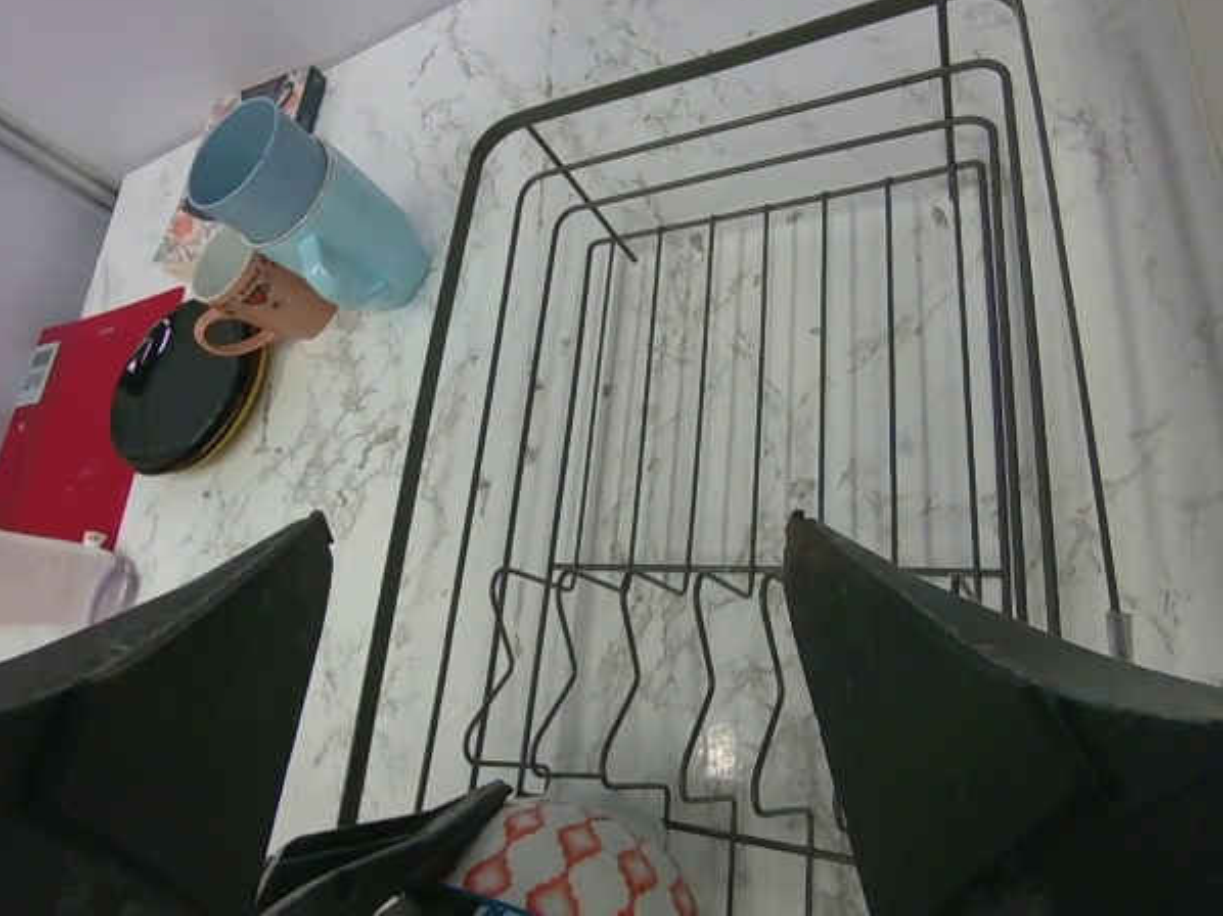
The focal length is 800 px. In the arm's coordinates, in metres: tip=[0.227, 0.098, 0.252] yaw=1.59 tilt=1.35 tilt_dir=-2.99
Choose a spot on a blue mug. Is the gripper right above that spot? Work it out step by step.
Blue mug: at (262, 178)
Where the gripper would land: (853, 684)
Offset right in the picture ≈ -0.246 m
Offset up in the picture ≈ 0.277 m
Picture right, in the arm's axes = (cos(yaw), sin(yaw)) = (cos(1.59), sin(1.59)) = (-0.019, 1.000)
Picture up, in the arm's axes = (-sin(yaw), cos(yaw)) = (-1.000, -0.019)
Move = offset right × picture right + offset up × picture up = -0.246 × (-0.019, 1.000) + 0.277 × (-1.000, -0.019) = (-0.272, -0.251) m
New position = tip + move = (0.227, 0.098) + (-0.272, -0.251) = (-0.045, -0.153) m
Length of the move = √((-0.272)² + (-0.251)²) = 0.370 m
Lined up (within 0.02 m)? 0.370 ≥ 0.02, so no
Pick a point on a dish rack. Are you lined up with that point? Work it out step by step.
Dish rack: at (753, 270)
Where the gripper would land: (853, 684)
Offset right in the picture ≈ -0.017 m
Offset up in the picture ≈ 0.216 m
Picture right, in the arm's axes = (cos(yaw), sin(yaw)) = (cos(1.59), sin(1.59)) = (-0.019, 1.000)
Picture up, in the arm's axes = (-sin(yaw), cos(yaw)) = (-1.000, -0.019)
Move = offset right × picture right + offset up × picture up = -0.017 × (-0.019, 1.000) + 0.216 × (-1.000, -0.019) = (-0.216, -0.021) m
New position = tip + move = (0.227, 0.098) + (-0.216, -0.021) = (0.011, 0.077) m
Length of the move = √((-0.216)² + (-0.021)²) = 0.217 m
Lined up (within 0.02 m)? 0.217 ≥ 0.02, so no
